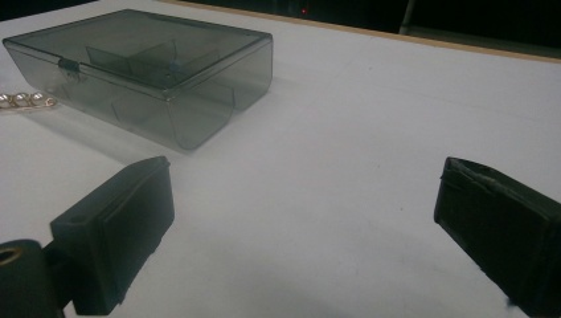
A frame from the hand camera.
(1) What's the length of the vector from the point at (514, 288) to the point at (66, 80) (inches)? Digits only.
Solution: 11.2
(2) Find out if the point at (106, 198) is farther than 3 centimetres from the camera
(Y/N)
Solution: Y
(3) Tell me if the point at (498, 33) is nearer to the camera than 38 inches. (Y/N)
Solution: N
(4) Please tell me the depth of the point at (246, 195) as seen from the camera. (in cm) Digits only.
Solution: 16.7
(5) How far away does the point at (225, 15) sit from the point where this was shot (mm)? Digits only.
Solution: 491
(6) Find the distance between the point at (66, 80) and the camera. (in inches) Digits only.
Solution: 8.7
